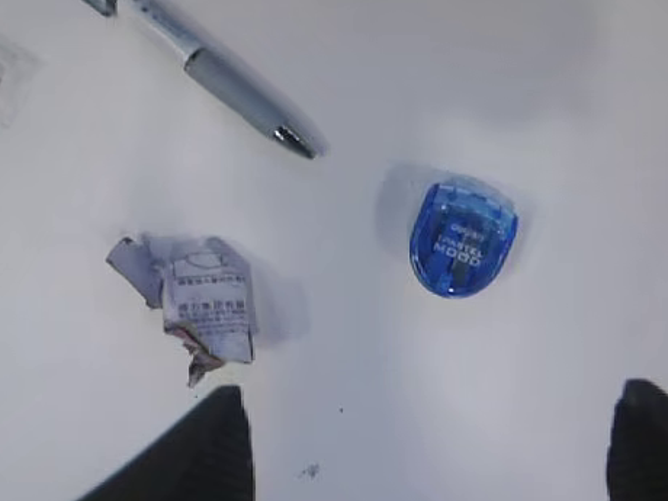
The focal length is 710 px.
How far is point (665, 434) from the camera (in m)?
0.096
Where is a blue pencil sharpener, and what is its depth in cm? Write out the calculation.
Pixel: (463, 234)
Opposite edges: (440, 295), (483, 183)
Apparent span = sqrt((483 - 440)**2 + (295 - 183)**2) = 120 px
Physical span ~ 4.8 cm
Distance = focal length * physical span / apparent span = 710 * 4.8 / 120 = 28.4 cm
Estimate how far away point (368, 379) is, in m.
0.287
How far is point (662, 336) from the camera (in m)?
0.282
